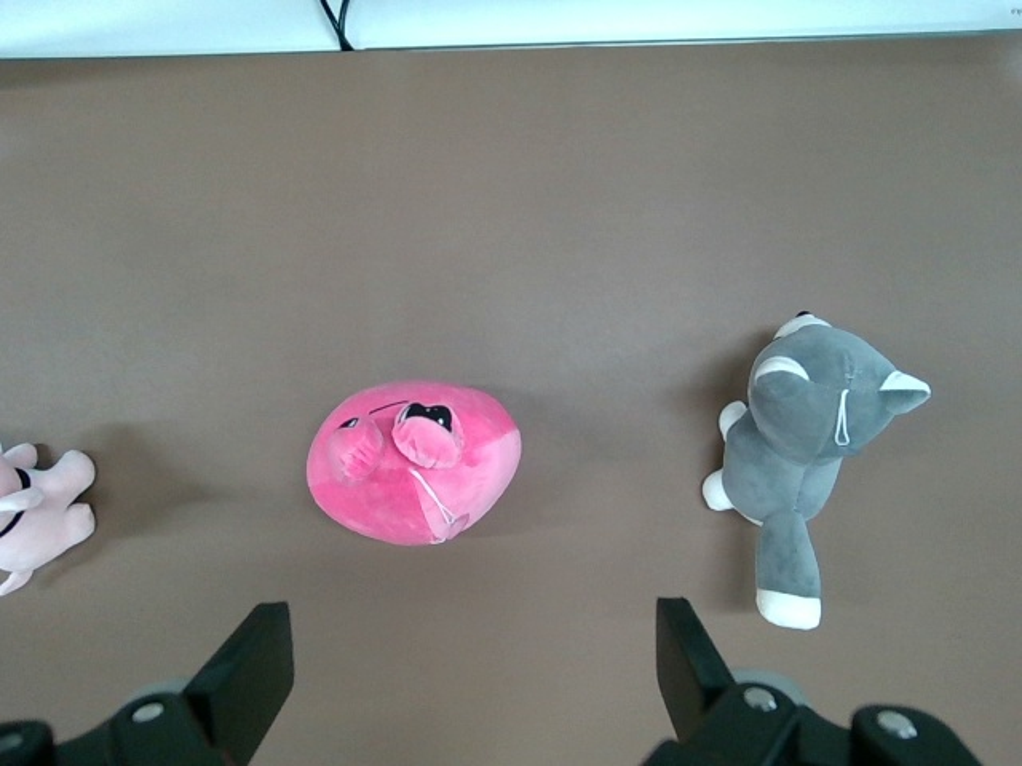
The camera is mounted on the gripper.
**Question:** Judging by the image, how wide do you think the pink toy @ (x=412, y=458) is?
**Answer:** 7.1 in

